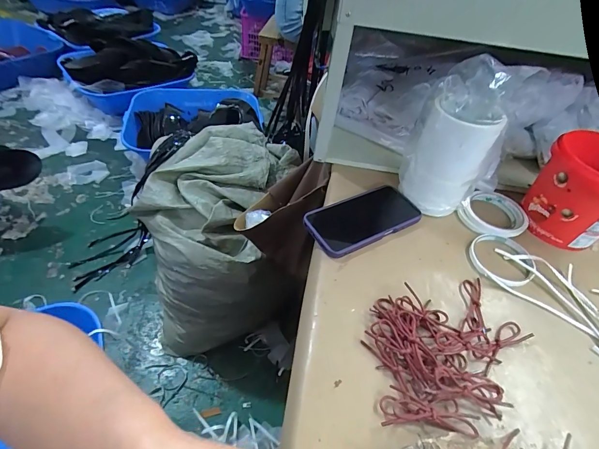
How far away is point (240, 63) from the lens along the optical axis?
2.003m

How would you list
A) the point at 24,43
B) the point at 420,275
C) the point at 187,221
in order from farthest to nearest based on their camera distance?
the point at 24,43 → the point at 187,221 → the point at 420,275

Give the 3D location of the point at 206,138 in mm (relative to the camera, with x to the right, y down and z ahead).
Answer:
(-246, -230, 926)

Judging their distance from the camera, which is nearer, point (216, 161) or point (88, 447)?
point (88, 447)

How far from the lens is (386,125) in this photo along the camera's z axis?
1.927 ft

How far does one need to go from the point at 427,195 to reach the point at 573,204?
172 millimetres

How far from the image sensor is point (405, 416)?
319 millimetres

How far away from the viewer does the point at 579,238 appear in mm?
462

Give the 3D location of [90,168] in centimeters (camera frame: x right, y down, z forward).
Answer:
(-80.0, -21.4, 133.4)

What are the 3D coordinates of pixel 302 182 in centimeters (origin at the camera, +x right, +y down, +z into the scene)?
(0.6, -8.8, 72.2)

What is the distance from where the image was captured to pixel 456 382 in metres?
0.340

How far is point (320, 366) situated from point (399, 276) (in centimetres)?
15.1

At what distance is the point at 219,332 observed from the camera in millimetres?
964

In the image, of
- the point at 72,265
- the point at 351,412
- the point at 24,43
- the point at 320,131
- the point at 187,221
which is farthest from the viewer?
the point at 24,43

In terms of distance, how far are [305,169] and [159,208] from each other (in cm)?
37.0

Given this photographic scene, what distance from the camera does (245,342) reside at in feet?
3.465

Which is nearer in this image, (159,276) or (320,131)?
(320,131)

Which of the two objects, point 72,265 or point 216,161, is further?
point 72,265

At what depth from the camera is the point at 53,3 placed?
141.2 centimetres

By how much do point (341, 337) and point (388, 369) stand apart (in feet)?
0.181

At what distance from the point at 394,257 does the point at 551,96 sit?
375 mm

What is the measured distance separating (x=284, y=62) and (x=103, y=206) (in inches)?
50.88

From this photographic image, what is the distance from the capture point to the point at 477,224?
1.607 feet
